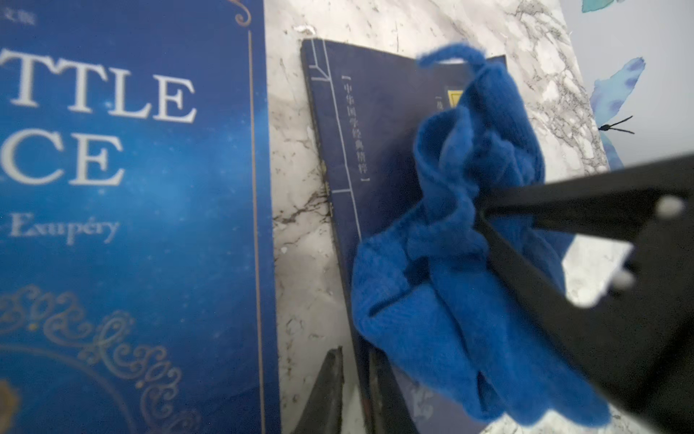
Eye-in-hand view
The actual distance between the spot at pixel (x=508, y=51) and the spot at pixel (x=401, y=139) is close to 19.3cm.
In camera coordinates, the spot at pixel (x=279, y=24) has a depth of 11.8cm.
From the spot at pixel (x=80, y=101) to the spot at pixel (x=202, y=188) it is 3.8cm.
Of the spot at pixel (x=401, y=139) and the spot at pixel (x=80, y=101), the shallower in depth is the spot at pixel (x=80, y=101).
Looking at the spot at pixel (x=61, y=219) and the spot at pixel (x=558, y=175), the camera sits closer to the spot at pixel (x=61, y=219).
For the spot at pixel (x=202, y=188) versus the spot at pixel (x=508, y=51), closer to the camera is the spot at pixel (x=202, y=188).
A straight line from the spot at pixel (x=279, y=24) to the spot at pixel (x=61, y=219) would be 11.2cm long.
